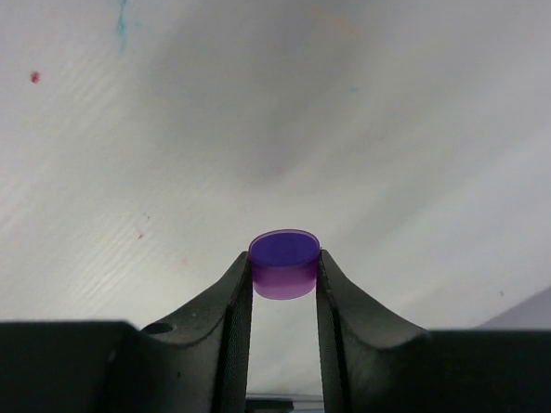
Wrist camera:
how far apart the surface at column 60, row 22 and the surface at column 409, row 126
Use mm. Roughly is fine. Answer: The actual distance between the surface at column 60, row 22 and the surface at column 409, row 126 is close to 145mm.
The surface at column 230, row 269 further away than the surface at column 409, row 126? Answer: No.
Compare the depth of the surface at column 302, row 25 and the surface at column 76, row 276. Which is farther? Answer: For the surface at column 302, row 25 versus the surface at column 76, row 276, the deeper object is the surface at column 76, row 276.
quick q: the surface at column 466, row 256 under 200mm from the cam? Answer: No.
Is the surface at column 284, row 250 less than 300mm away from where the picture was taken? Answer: Yes.
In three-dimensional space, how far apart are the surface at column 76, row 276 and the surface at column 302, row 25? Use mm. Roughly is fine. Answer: The 3D distance between the surface at column 76, row 276 and the surface at column 302, row 25 comes to 156mm.
